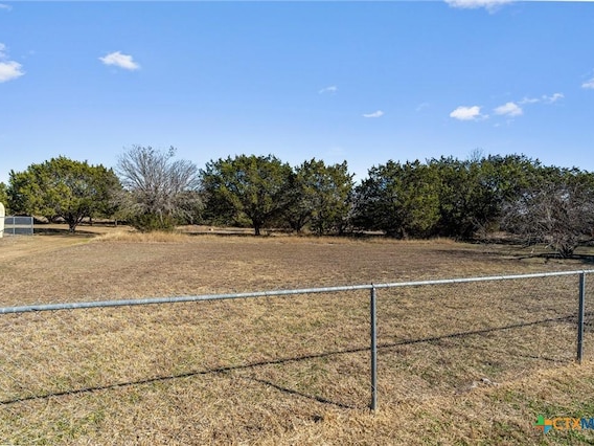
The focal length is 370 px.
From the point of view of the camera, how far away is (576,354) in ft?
16.9

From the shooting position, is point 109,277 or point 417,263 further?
point 417,263

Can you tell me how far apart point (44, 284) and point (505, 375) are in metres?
11.7

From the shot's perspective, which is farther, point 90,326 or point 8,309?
point 90,326

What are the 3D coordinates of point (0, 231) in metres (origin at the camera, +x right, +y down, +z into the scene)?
(-22.61, 0.68, 28.07)

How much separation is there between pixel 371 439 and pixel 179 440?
5.48 ft

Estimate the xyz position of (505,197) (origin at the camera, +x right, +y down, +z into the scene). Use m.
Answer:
(19.13, -2.35, 34.85)

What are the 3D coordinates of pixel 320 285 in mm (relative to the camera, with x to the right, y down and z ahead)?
(713, 1901, 11472)

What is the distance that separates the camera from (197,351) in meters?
5.51

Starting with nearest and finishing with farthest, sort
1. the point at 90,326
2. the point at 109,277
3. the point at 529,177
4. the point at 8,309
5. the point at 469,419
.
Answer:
1. the point at 8,309
2. the point at 469,419
3. the point at 90,326
4. the point at 109,277
5. the point at 529,177

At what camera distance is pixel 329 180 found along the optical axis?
37.2 m

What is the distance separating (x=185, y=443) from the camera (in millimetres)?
3215

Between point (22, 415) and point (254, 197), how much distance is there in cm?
3468

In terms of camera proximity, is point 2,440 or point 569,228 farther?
point 569,228

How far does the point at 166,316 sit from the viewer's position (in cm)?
734

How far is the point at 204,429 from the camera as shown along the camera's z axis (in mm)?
3417

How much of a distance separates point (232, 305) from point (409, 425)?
5674 mm

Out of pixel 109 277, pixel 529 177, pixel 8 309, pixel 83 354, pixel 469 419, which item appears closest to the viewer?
pixel 8 309

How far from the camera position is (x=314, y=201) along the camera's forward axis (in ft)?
122

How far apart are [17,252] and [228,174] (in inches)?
900

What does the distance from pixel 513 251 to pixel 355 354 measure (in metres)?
22.0

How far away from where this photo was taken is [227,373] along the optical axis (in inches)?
186

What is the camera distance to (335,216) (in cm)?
3684
